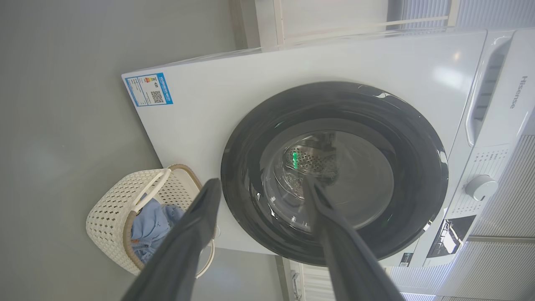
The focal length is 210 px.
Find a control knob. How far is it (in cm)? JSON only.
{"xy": [480, 187], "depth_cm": 38.1}
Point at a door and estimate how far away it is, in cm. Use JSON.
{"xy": [355, 188], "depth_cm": 48.3}
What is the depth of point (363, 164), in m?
0.446
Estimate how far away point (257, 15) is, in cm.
89.0
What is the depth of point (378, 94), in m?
0.322
